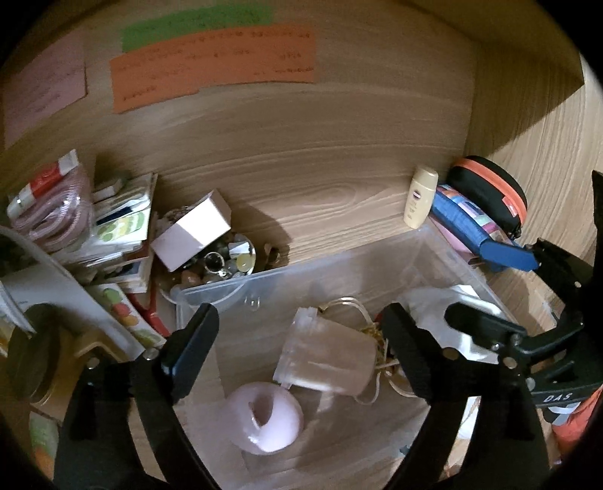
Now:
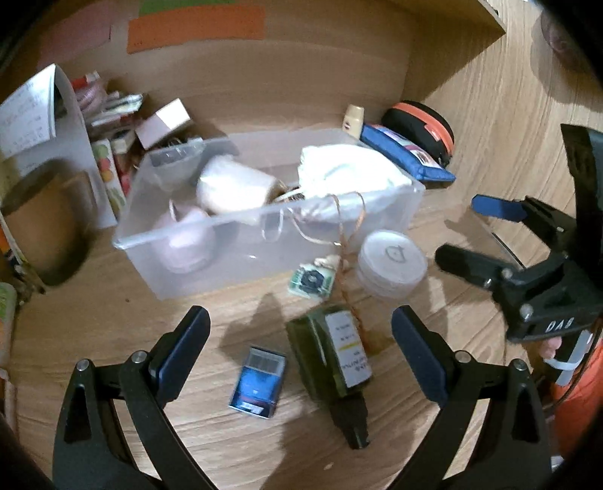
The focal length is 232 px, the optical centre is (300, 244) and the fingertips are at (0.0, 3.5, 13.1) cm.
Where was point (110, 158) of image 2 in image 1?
[126, 301]
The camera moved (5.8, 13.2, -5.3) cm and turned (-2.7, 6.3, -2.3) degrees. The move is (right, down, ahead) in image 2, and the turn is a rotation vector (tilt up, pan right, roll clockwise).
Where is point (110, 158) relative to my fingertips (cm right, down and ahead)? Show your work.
Same point in image 1: (126, 301)
Lens distortion: too large to triangulate
Estimated depth ≈ 18.2 cm
Right of the camera ≈ -21.4 cm
Down from the camera ≈ -9.7 cm
Offset = (right, down, depth) − fingertips = (-21.4, -9.7, 18.2) − (0.0, 3.5, 13.1) = (-21.4, -13.2, 5.1) cm
Between the fingers? no
